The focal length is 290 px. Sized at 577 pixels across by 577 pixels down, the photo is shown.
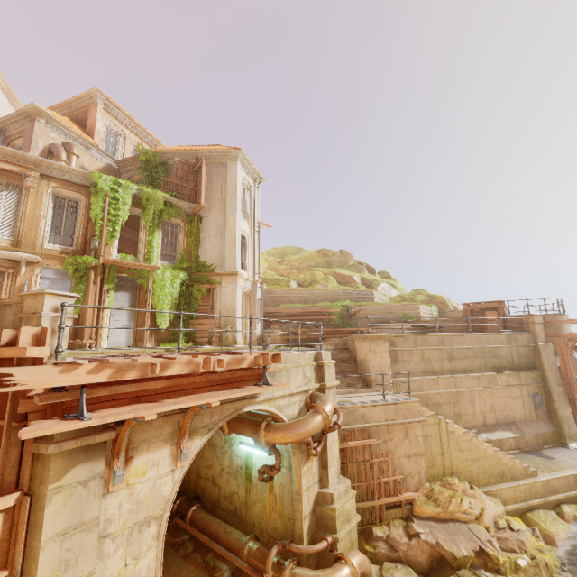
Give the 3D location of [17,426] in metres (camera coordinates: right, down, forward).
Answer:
(-3.68, 1.88, 3.92)

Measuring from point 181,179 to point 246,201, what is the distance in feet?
15.4

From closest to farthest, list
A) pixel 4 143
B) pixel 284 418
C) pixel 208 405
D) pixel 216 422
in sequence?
pixel 208 405 → pixel 216 422 → pixel 284 418 → pixel 4 143

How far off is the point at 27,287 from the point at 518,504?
877 inches

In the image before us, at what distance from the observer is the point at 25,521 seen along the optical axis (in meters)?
3.73

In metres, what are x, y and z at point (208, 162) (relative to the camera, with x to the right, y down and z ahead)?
(-5.41, -8.53, 19.56)

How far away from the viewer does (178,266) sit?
17656 millimetres

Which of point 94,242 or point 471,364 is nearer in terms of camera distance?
point 94,242

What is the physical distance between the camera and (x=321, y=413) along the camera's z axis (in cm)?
771

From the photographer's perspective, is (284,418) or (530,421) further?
(530,421)

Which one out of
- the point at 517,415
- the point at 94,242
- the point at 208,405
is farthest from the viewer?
the point at 517,415

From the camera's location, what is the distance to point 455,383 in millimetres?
14711

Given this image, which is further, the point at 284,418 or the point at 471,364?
the point at 471,364

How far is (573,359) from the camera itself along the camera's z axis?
1612 centimetres

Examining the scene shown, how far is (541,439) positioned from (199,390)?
18471 mm

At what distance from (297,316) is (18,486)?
18907 mm

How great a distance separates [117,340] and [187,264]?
5.71 meters

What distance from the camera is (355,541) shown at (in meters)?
8.69

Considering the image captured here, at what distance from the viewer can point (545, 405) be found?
16.0 meters

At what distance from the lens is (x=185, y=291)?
17.5 metres

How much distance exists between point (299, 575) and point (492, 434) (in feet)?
40.5

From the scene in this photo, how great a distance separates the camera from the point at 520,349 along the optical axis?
16.5 meters

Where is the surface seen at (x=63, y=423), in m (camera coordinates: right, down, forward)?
(-2.83, 1.70, 3.63)
